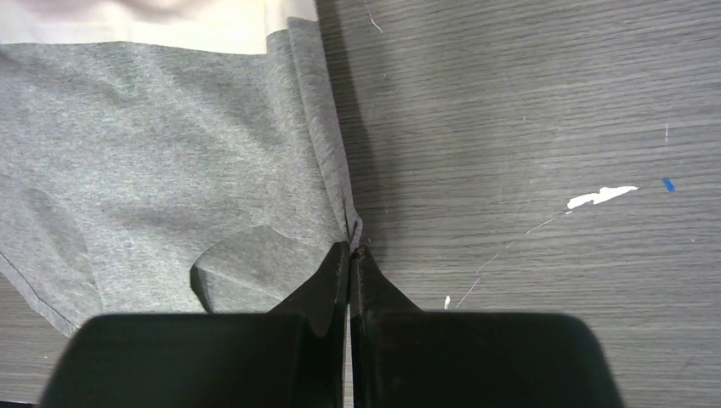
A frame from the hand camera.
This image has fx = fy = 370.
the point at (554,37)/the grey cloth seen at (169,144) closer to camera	the point at (554,37)
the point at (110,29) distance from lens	193 mm
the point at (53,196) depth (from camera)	235 mm
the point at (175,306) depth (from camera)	237 mm
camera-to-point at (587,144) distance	164 mm
